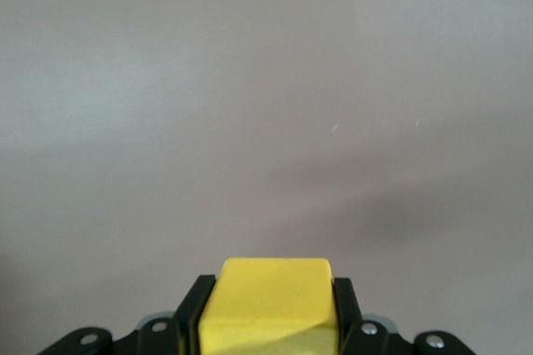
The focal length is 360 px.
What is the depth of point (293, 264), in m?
0.160
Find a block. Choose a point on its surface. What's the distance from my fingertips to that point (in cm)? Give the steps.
Where the fingertips would meet: at (276, 297), depth ≈ 16.4 cm
Block: at (267, 323), depth ≈ 12.3 cm
Ahead = object depth − fingertip depth = 12.3 − 16.4 = -4.1 cm
Right of the fingertips ≈ 0.0 cm
Down from the fingertips ≈ -0.6 cm
Total distance = √(ahead² + right² + down²) = √((-4.1)² + 0.0² + (-0.6)²) = 4.1 cm
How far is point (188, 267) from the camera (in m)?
0.417
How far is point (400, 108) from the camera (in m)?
0.421
